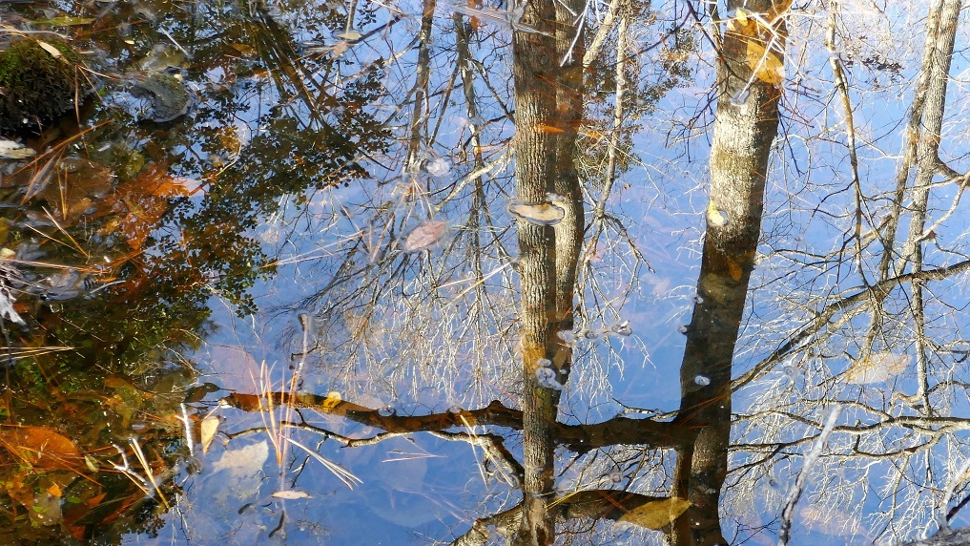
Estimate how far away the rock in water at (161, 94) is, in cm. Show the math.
Edges: (149, 72), (173, 120)
True size ≈ 25.7 cm
Size in the image = √((173 − 149)² + (120 − 72)²) = 54 px
Focal length ≈ 630 px
Depth = focal length × true size ÷ size in the image = 630 × 25.7 ÷ 54 = 299.8 cm
